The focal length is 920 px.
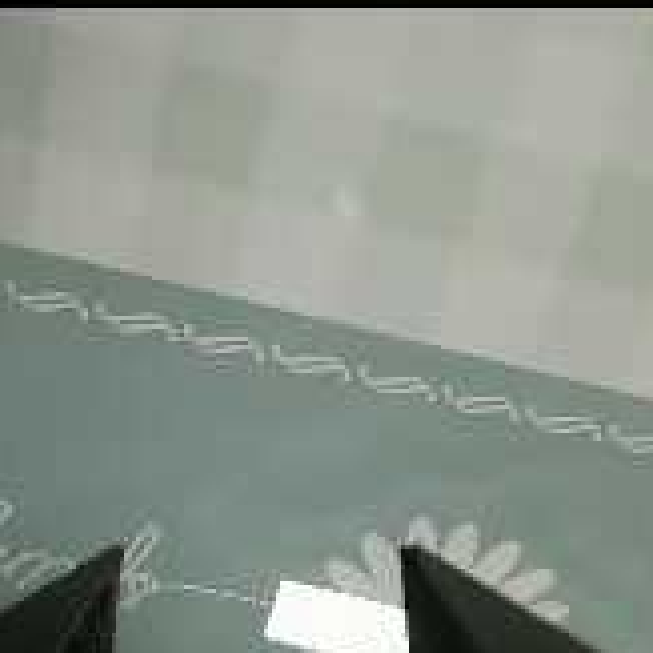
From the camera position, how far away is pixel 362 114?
1.132 ft

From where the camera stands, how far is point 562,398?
15.30 inches

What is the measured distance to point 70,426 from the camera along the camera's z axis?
374 millimetres

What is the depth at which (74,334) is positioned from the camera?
364mm

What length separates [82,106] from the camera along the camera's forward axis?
33.8 centimetres

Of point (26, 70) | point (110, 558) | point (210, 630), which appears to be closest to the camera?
point (110, 558)

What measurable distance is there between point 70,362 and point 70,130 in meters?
0.09

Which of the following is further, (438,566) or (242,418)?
(242,418)

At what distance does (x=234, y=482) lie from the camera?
0.39m

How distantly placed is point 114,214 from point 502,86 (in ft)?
0.49

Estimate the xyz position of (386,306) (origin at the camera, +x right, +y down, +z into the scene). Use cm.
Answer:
(2.4, -0.8, 37.0)

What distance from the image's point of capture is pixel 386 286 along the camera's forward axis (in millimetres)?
367

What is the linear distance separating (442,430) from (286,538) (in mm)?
82

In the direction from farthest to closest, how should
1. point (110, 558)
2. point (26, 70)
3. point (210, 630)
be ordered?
1. point (210, 630)
2. point (26, 70)
3. point (110, 558)

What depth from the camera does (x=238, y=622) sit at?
0.40 meters

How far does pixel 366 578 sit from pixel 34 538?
0.15 metres

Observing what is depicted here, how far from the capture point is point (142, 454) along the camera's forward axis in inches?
14.86

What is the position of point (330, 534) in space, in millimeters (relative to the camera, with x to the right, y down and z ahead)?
(2, 91, 399)

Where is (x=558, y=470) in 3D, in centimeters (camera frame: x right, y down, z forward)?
(9.9, 6.2, 39.9)

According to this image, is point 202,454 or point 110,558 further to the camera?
point 202,454

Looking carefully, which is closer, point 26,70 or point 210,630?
point 26,70

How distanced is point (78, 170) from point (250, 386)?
10.9 cm
